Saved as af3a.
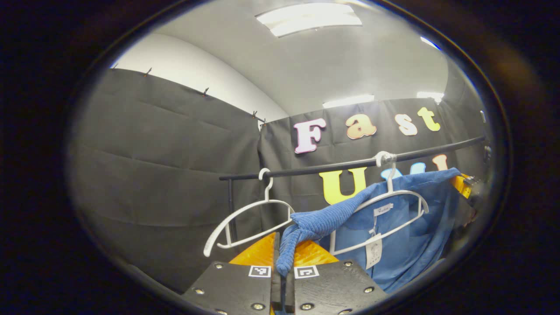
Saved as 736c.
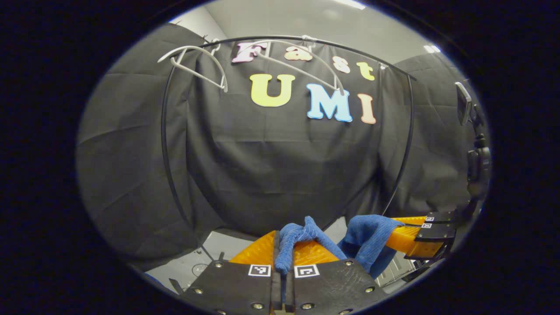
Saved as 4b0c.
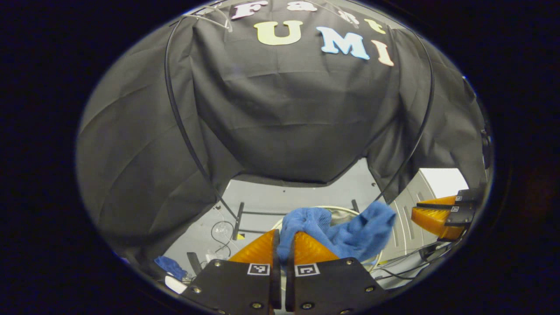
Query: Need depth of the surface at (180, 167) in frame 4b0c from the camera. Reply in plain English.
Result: About 77.8 cm from the camera.
